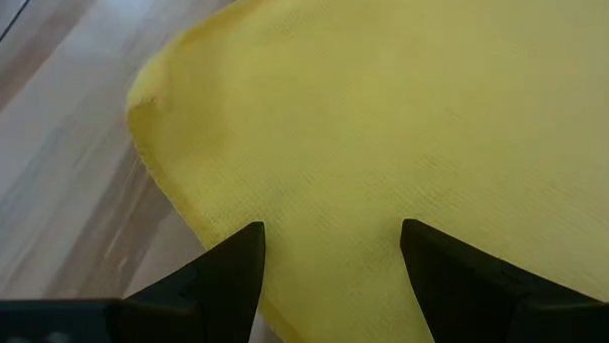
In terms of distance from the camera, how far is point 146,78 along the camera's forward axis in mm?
160

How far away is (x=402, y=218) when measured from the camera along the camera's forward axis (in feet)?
0.390

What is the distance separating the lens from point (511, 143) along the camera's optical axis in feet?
0.401

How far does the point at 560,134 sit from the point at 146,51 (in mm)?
197

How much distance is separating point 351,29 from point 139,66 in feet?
0.371

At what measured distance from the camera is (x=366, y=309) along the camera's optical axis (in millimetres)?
108

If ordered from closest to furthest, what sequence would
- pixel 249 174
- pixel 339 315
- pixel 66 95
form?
pixel 339 315, pixel 249 174, pixel 66 95

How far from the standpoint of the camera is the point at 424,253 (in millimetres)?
89

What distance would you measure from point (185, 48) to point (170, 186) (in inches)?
2.90

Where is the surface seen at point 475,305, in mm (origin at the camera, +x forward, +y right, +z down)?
(67, 36, 28)

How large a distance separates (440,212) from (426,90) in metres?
0.054

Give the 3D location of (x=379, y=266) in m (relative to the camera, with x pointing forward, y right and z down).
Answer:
(0.113, 0.026, 0.033)

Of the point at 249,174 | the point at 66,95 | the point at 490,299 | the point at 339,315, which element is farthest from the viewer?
the point at 66,95

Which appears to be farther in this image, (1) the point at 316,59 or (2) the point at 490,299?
(1) the point at 316,59

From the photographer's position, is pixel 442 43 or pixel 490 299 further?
pixel 442 43

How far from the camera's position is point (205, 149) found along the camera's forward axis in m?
0.142

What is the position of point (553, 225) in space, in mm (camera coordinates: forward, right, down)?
(107, 83, 18)

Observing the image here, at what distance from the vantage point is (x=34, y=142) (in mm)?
162

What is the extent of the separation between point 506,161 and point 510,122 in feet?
0.056

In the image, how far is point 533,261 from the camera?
10.5 centimetres

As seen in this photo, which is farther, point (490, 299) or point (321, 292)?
point (321, 292)

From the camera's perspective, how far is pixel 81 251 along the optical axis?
0.130 meters

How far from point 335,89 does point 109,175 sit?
10.9 centimetres
